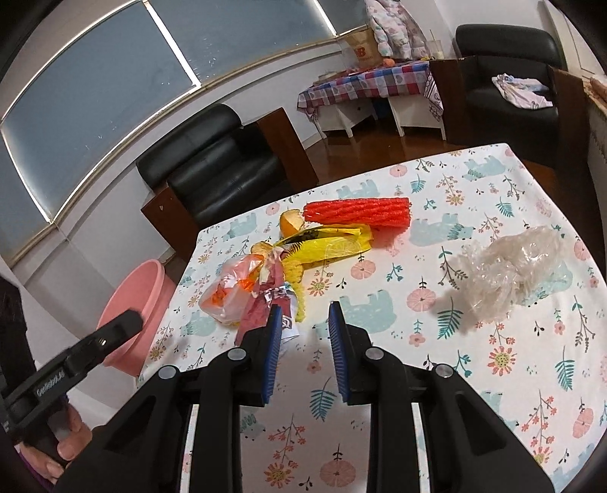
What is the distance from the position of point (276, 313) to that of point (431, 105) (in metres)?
1.463

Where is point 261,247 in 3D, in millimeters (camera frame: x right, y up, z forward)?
(-44, 4, 237)

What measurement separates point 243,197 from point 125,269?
4.227 feet

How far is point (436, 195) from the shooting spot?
0.220m

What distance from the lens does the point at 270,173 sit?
116.0 cm

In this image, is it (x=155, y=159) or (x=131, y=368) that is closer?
(x=131, y=368)

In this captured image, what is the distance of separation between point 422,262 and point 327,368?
0.368ft

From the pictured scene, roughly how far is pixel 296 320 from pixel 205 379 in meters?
0.135

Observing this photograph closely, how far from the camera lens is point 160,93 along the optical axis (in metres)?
1.184

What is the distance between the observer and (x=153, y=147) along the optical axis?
1.272 m

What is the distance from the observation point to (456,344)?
120mm

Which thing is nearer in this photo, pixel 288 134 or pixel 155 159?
pixel 288 134

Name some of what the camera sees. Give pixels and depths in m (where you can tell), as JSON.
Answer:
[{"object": "crumpled clear film", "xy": [512, 269]}, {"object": "pink-orange plastic bag", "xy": [227, 295], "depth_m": 0.178}, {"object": "flowered tablecloth", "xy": [474, 379], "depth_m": 0.098}, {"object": "yellow wrapper", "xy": [330, 242], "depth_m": 0.208}, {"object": "red ribbed foam sleeve", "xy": [360, 212], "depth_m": 0.185}]

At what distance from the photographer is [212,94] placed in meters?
1.381

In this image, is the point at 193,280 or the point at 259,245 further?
the point at 193,280

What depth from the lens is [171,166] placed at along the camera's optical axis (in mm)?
1300

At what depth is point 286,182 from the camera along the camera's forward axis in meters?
1.251

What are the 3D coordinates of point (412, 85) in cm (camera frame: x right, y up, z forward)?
(64.6, 98.6, 102.6)
